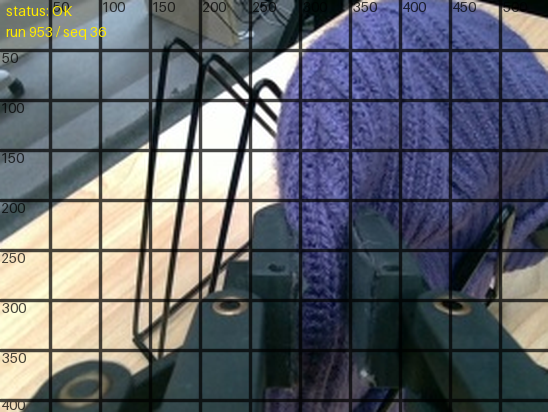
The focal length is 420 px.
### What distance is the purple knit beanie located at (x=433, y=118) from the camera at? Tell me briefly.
Approximately 11.6 cm.

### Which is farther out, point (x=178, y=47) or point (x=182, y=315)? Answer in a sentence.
Point (x=178, y=47) is more distant.

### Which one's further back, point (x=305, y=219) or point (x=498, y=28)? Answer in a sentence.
I'd go with point (x=498, y=28).

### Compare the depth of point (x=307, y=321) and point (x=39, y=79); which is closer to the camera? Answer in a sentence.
It's point (x=307, y=321).

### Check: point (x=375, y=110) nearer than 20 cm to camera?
yes

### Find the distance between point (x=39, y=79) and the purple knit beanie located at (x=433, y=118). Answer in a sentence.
My estimate is 188.5 cm.

